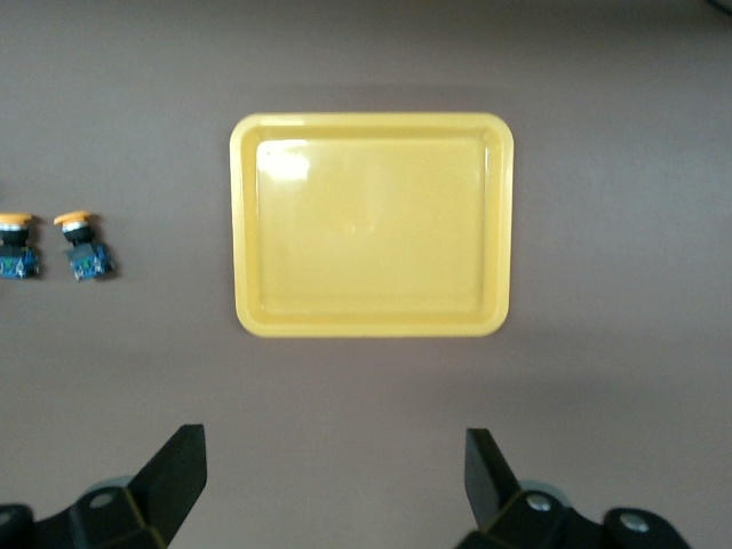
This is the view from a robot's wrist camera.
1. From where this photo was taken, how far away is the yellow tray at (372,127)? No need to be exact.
Roughly 52 cm.
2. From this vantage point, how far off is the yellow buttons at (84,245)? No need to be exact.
Roughly 53 cm.
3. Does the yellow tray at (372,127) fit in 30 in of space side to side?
Yes.
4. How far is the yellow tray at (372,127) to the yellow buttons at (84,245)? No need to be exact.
Roughly 38 cm.
